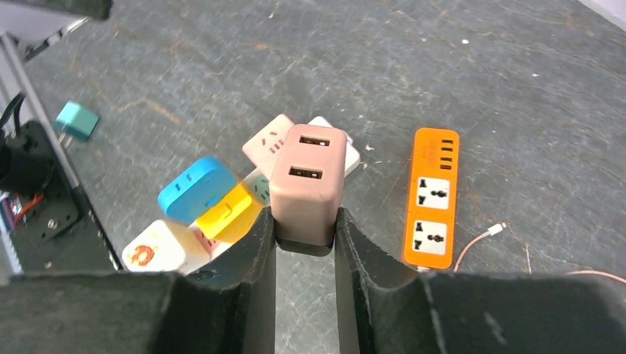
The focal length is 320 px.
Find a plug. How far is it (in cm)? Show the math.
Location: (307, 176)
Edges: (298, 244), (313, 126)
Size in pixels = √((313 − 298)² + (244 − 126)²) = 119 px
Actual size ≈ 5.0 cm
Depth = focal length × actual size / size in pixels = 320 × 5.0 / 119 = 13.4 cm
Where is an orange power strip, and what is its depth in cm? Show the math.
Location: (431, 204)
Edges: (408, 195), (455, 200)
Size in pixels = √((455 − 408)² + (200 − 195)²) = 47 px
Actual size ≈ 5.0 cm
Depth = focal length × actual size / size in pixels = 320 × 5.0 / 47 = 34.0 cm
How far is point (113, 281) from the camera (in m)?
0.034
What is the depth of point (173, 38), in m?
0.512
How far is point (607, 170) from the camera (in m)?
0.363
